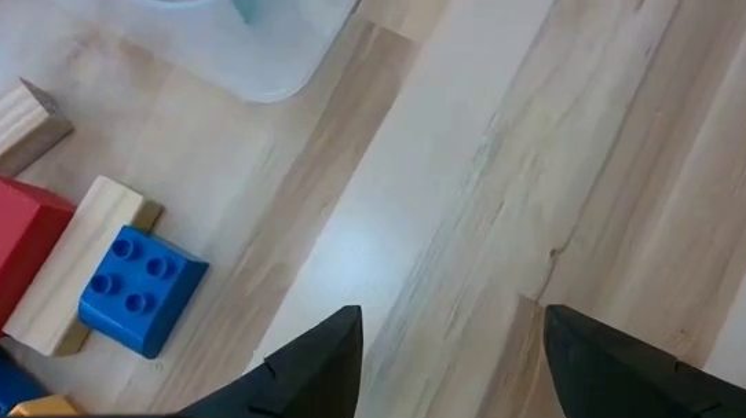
- In the gripper frame, what is the left/right and up/down move toward the red block located at (17, 213) (centimeters)? Format: JSON Count right and up as positive.
- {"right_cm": -16.5, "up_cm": 1.0}
- side-to-side offset of the blue studded block located at (146, 279) from fingertips
Answer in centimeters. Format: JSON Use signs: + is right.
- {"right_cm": -11.8}
- What's the left/right, up/down, in/out move that gets the jaws onto the yellow block located at (44, 403) (centimeters)? Format: JSON Use signs: + is right and up and forward.
- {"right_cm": -15.9, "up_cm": -6.5, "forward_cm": 5.0}
- In the direction the fingers point, how far is the red block located at (17, 213) ahead of the jaws (centimeters)? Format: JSON
- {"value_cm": 7.0}
- After going 9 cm forward, am I still short of the blue studded block located at (146, 279)? Format: JSON
- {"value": false}
